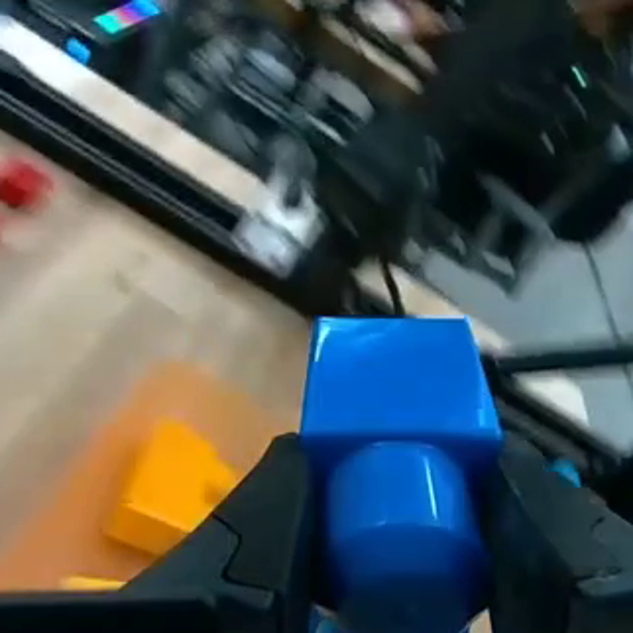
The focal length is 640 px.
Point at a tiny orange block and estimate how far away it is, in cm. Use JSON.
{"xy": [179, 480], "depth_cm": 35.0}
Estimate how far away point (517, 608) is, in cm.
8.1
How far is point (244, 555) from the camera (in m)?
0.067
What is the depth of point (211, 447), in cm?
37.6
